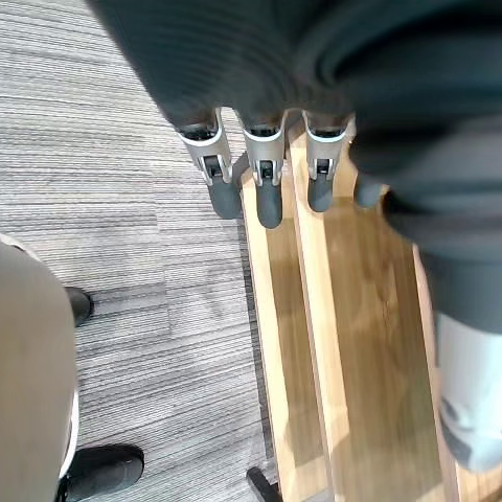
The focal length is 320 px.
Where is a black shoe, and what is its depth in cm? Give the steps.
Location: (81, 300)
Opposite edges: (77, 288), (85, 319)
Span in pixels = √((85 - 77)² + (319 - 288)²) = 32 px
True span ≈ 4.8 cm
Depth = focal length × true span / span in pixels = 320 × 4.8 / 32 = 48.0 cm
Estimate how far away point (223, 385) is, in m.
0.581
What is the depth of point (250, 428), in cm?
60.2
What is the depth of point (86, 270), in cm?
49.5
